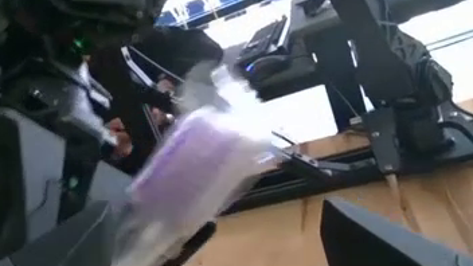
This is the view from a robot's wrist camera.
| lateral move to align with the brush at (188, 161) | Left 0.009 m. |
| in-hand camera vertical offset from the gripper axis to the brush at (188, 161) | Up 0.019 m. |
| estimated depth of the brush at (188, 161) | 0.094 m. |
